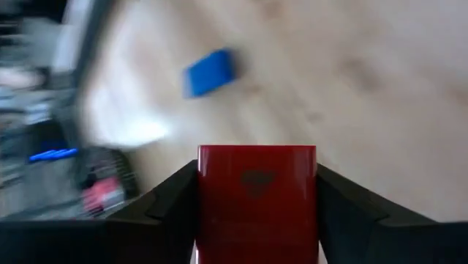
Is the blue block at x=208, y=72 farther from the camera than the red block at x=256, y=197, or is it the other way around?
The blue block, I'd say.
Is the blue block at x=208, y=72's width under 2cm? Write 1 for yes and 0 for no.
0
